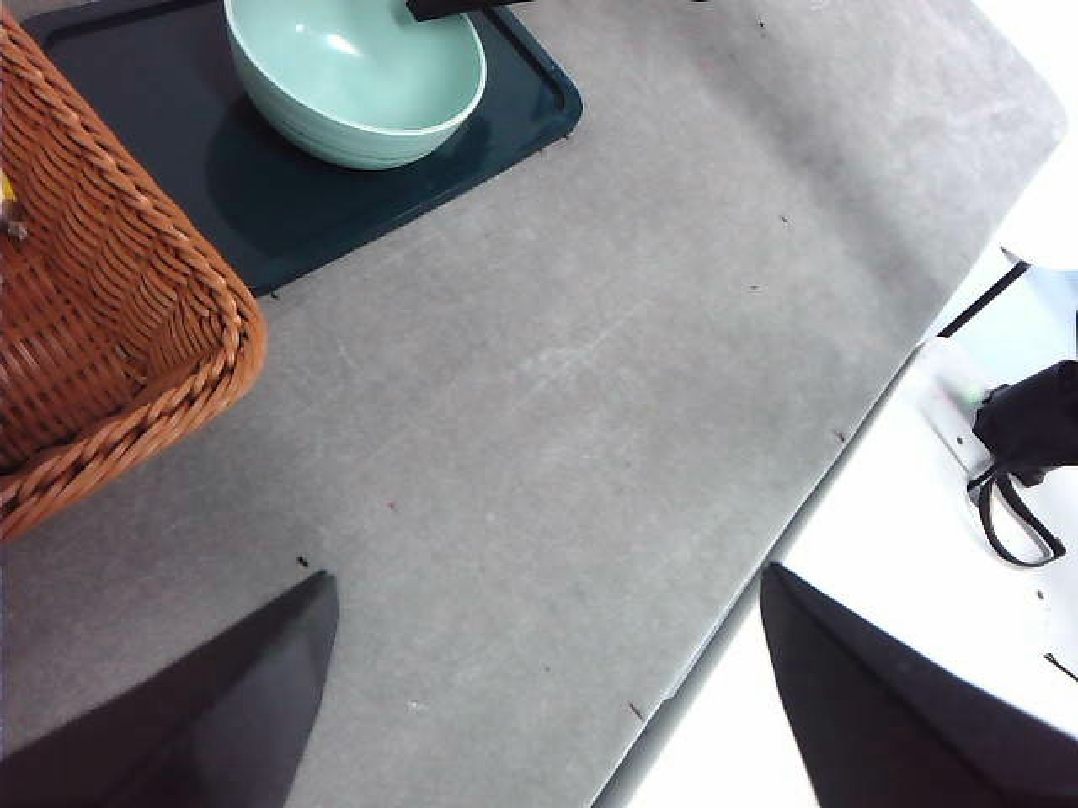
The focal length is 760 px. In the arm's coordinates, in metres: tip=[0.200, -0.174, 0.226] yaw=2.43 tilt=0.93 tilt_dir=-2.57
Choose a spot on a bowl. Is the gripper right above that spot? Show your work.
Bowl: pixel (364, 85)
Where the gripper would land: (363, 738)
Offset right in the picture ≈ -0.040 m
Offset up in the picture ≈ 0.321 m
Picture right, in the arm's axes = (cos(yaw), sin(yaw)) = (cos(2.43), sin(2.43)) = (-0.757, 0.653)
Picture up, in the arm's axes = (-sin(yaw), cos(yaw)) = (-0.653, -0.757)
Move = offset right * picture right + offset up * picture up = -0.040 * (-0.757, 0.653) + 0.321 * (-0.653, -0.757) = (-0.179, -0.269) m
Goal = tip + move = (0.200, -0.174) + (-0.179, -0.269) = (0.021, -0.443) m
Length of the move = sqrt((-0.179)^2 + (-0.269)^2) = 0.323 m
Lined up (within 0.02 m)? 0.323 >= 0.02, so no
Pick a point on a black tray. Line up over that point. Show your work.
Black tray: pixel (282, 211)
Where the gripper would land: (363, 738)
Offset right in the picture ≈ -0.068 m
Offset up in the picture ≈ 0.227 m
Picture right, in the arm's axes = (cos(yaw), sin(yaw)) = (cos(2.43), sin(2.43)) = (-0.757, 0.653)
Picture up, in the arm's axes = (-sin(yaw), cos(yaw)) = (-0.653, -0.757)
Move = offset right * picture right + offset up * picture up = -0.068 * (-0.757, 0.653) + 0.227 * (-0.653, -0.757) = (-0.097, -0.216) m
Goal = tip + move = (0.200, -0.174) + (-0.097, -0.216) = (0.103, -0.390) m
Length of the move = sqrt((-0.097)^2 + (-0.216)^2) = 0.237 m
Already lined up (within 0.02 m)? 0.237 >= 0.02, so no
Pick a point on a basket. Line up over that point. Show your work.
Basket: pixel (132, 335)
Where the gripper would land: (363, 738)
Offset right in the picture ≈ -0.109 m
Offset up in the picture ≈ 0.139 m
Picture right, in the arm's axes = (cos(yaw), sin(yaw)) = (cos(2.43), sin(2.43)) = (-0.757, 0.653)
Picture up, in the arm's axes = (-sin(yaw), cos(yaw)) = (-0.653, -0.757)
Move = offset right * picture right + offset up * picture up = -0.109 * (-0.757, 0.653) + 0.139 * (-0.653, -0.757) = (-0.008, -0.176) m
Goal = tip + move = (0.200, -0.174) + (-0.008, -0.176) = (0.192, -0.350) m
Length of the move = sqrt((-0.008)^2 + (-0.176)^2) = 0.176 m
Already lined up (within 0.02 m)? 0.176 >= 0.02, so no
